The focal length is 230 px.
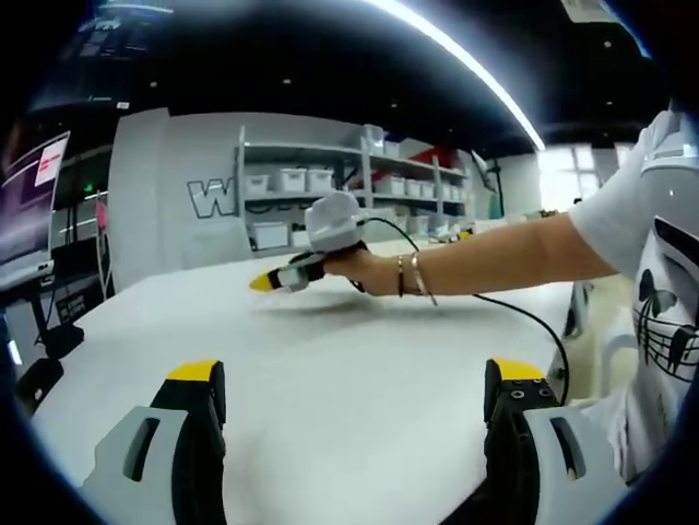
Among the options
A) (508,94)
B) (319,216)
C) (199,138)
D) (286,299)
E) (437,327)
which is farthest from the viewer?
(199,138)

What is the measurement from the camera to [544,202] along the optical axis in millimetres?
3376

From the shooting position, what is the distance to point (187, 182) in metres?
2.098

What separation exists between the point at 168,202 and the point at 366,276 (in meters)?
2.820

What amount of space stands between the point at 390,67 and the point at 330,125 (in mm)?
1401

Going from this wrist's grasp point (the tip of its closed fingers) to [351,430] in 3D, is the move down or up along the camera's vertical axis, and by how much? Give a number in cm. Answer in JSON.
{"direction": "down", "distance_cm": 5.1}

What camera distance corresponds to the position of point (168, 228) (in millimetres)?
2010

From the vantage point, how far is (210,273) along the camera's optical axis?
742 millimetres

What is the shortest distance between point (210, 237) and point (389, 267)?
128.5 cm

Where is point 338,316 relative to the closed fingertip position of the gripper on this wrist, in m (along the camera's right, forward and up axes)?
(-0.018, 0.183, -0.023)

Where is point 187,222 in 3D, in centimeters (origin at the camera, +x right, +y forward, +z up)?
(-193.0, 215.6, 46.5)

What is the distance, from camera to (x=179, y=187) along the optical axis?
2046mm

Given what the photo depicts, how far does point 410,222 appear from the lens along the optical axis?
3360 millimetres

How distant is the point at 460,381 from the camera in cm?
14.6

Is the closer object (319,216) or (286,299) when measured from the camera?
(319,216)

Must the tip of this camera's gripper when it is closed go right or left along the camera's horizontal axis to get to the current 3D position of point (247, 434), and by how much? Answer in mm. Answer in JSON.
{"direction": "left", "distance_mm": 64}

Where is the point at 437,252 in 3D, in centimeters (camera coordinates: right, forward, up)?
(10.8, 28.4, 1.3)

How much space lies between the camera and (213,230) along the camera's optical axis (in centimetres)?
121.7

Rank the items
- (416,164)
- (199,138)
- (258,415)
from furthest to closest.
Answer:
(416,164) → (199,138) → (258,415)

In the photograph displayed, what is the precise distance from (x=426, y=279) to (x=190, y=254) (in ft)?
4.355

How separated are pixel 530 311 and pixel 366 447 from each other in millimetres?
267

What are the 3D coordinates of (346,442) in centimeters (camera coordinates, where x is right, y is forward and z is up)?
(-0.4, 10.3, -10.3)

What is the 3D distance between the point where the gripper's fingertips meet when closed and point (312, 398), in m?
0.059

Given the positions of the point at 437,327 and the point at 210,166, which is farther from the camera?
the point at 210,166

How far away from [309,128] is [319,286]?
326.8 cm

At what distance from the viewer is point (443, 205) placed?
3729mm
